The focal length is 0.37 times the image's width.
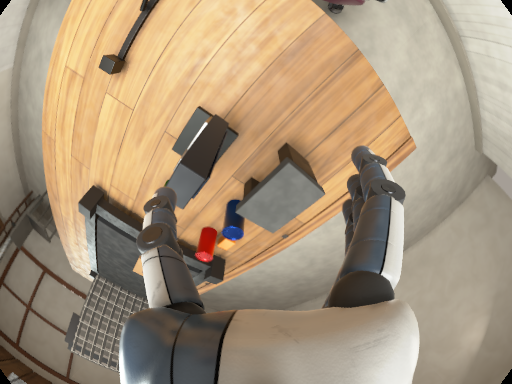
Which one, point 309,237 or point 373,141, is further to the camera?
point 309,237

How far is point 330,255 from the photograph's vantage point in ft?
7.572

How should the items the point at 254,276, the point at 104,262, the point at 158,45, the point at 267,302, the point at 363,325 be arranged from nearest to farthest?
the point at 363,325, the point at 158,45, the point at 104,262, the point at 254,276, the point at 267,302

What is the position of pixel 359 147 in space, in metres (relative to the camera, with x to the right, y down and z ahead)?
(0.070, -0.030, 0.112)

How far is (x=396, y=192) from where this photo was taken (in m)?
0.064

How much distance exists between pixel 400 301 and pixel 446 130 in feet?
7.577

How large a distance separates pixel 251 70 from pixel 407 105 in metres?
1.481

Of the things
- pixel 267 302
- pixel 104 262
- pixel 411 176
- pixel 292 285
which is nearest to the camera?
pixel 104 262

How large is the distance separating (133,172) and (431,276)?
3.654 m

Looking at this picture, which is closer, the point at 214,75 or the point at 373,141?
the point at 214,75

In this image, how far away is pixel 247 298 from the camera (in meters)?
3.289

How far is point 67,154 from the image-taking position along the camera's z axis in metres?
0.521

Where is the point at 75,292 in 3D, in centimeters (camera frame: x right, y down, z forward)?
(-337.4, 187.9, 195.6)

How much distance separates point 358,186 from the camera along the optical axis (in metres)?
0.112

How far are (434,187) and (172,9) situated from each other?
278.8 centimetres

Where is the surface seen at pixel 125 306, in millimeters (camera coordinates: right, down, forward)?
(-1104, 969, 1104)

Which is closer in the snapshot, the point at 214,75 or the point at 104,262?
the point at 214,75

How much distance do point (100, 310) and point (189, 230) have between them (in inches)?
49.48

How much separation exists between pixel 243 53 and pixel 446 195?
9.918ft

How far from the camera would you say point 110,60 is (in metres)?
0.297

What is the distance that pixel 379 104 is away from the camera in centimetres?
43.7

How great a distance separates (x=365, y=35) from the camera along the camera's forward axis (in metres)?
0.799

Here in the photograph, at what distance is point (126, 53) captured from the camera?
1.097 feet
